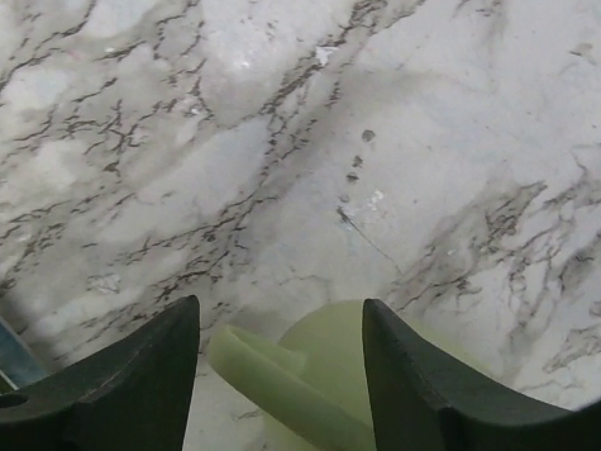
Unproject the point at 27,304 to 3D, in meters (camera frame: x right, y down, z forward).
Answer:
(-0.098, 0.028, 0.176)

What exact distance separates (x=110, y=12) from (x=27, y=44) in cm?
3.0

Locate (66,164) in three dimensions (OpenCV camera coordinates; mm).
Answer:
(-83, -22, 176)

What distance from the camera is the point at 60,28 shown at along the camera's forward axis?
17.0 cm

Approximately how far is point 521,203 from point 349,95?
10.5cm

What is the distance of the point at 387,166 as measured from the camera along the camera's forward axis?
8.55 inches

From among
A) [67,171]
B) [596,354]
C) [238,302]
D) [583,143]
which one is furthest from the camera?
[596,354]

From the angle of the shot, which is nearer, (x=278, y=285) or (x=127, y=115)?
(x=127, y=115)

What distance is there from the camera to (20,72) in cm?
16.8

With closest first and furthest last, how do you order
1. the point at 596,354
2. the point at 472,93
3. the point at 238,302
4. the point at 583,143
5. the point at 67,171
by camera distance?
the point at 67,171
the point at 238,302
the point at 472,93
the point at 583,143
the point at 596,354

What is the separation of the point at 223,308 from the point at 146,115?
0.080 meters

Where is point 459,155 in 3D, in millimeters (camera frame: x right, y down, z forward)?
(73, -32, 229)

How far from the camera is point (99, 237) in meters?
0.182

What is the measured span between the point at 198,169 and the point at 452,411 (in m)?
0.146

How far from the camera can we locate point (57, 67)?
17.1 cm

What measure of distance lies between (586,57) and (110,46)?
0.221 m

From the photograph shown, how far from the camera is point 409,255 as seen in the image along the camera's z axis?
226mm

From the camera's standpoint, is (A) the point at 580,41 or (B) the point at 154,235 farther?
(A) the point at 580,41

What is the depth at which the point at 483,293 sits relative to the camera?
24.3 cm

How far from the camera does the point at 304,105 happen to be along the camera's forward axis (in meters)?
0.202

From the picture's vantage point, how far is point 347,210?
21.3 centimetres

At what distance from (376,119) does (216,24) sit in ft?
0.245

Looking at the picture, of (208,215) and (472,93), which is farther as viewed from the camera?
(472,93)
